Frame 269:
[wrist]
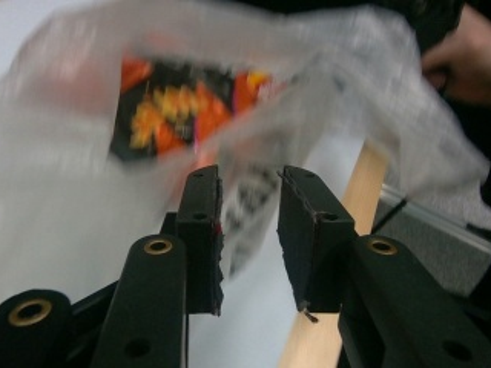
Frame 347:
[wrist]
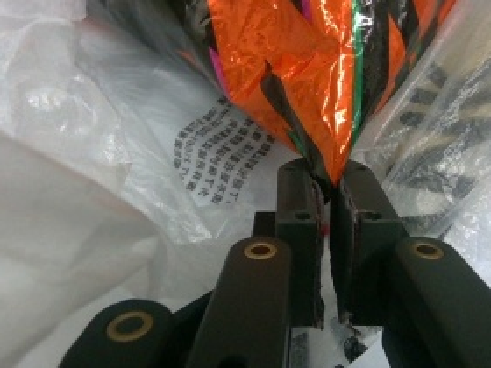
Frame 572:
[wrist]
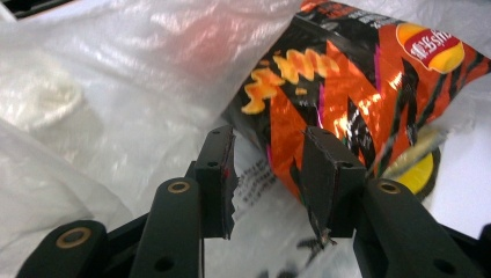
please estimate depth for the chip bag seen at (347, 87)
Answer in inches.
5.3
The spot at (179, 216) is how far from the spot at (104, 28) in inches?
13.0
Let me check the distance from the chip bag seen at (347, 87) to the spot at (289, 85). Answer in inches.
1.3
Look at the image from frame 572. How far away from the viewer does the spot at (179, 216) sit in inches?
2.4
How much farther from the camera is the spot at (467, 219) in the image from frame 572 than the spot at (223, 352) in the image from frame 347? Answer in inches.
4.2
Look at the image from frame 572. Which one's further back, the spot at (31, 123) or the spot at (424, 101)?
spot at (31, 123)
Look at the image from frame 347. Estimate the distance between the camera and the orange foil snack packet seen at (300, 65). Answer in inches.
3.4
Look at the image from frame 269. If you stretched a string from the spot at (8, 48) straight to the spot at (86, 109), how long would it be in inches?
6.2
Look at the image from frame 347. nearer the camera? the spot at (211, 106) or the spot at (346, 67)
spot at (346, 67)
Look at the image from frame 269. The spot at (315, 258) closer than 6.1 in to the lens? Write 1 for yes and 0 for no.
1
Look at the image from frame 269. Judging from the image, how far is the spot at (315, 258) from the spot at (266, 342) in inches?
5.5
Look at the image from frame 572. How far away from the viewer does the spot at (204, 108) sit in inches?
8.6
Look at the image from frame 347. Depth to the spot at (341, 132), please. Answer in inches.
3.5
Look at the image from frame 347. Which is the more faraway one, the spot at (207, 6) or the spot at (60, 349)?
spot at (60, 349)
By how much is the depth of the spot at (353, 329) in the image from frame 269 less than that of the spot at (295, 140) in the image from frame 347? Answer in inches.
1.0
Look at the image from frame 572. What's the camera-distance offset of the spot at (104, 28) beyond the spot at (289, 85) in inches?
6.4
